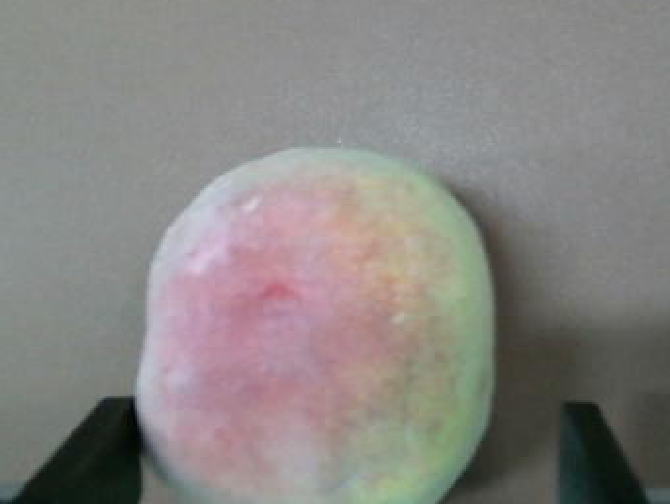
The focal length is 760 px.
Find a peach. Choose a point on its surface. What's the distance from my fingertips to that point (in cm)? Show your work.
Where the fingertips would meet: at (358, 422), depth ~ 16.4 cm
Peach: at (314, 369), depth ~ 12.6 cm
Forward = object depth - fingertip depth = 12.6 - 16.4 = -3.8 cm
Right of the fingertips ~ -0.5 cm
Down from the fingertips ~ -2.3 cm
Straight-line distance = sqrt(forward**2 + right**2 + down**2) = sqrt((-3.8)**2 + (-0.5)**2 + (-2.3)**2) = 4.5 cm
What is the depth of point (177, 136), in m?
0.214
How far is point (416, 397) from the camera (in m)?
0.128
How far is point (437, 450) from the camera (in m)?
0.130
